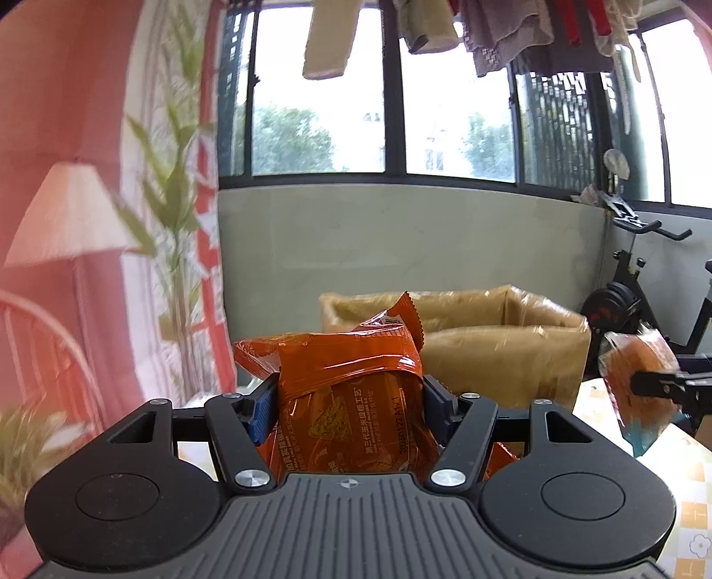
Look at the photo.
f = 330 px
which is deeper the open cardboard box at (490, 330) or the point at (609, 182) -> Between the point at (609, 182) and the open cardboard box at (490, 330), the one that lies farther from the camera is the point at (609, 182).
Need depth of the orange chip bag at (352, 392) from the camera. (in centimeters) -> The distance between the lens and the orange chip bag at (352, 392) is 11.9 cm.
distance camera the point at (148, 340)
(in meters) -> The point at (148, 340) is at a depth of 0.504 m.
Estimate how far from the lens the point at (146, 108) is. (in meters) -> The point at (146, 108) lies at roughly 0.422 m from the camera.
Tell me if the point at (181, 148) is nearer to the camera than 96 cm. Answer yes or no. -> Yes
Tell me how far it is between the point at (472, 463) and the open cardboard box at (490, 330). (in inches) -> Measured point to point, the point at (472, 463) and the open cardboard box at (490, 330) are 10.0 in apart.
